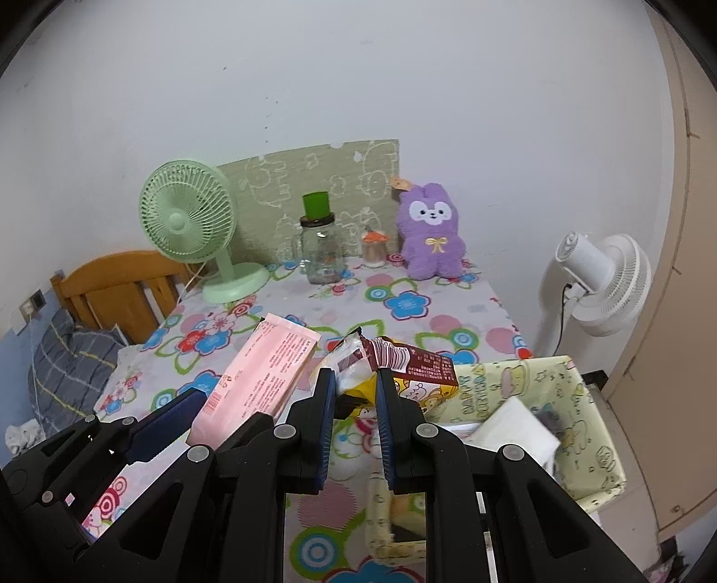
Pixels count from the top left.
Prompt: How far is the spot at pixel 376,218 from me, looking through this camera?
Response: 66.3 cm.

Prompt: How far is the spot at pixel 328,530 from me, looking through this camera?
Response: 18.8 cm.

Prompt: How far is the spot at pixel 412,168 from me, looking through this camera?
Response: 59.9 cm.

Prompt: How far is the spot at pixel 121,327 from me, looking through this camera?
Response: 80.9 cm.

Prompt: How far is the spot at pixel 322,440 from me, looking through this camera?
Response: 7.4 cm.

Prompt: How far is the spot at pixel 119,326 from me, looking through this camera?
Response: 80.7 cm.

